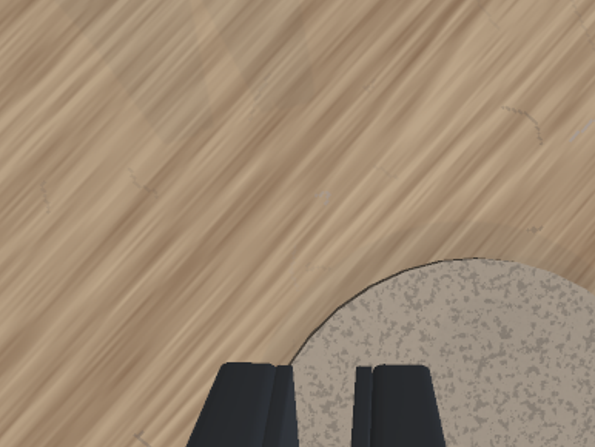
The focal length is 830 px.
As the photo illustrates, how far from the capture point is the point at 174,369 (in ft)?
0.525

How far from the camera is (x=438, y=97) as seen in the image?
161 mm

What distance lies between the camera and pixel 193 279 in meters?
0.160

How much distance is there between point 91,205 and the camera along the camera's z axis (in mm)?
159

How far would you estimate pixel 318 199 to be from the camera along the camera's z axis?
0.161 m

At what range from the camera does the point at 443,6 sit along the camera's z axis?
161mm

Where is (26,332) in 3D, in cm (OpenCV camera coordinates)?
(-4.9, 2.0, 15.9)

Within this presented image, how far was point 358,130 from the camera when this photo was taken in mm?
161

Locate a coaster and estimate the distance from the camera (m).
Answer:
(515, 435), 0.159 m

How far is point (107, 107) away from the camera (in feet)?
0.522
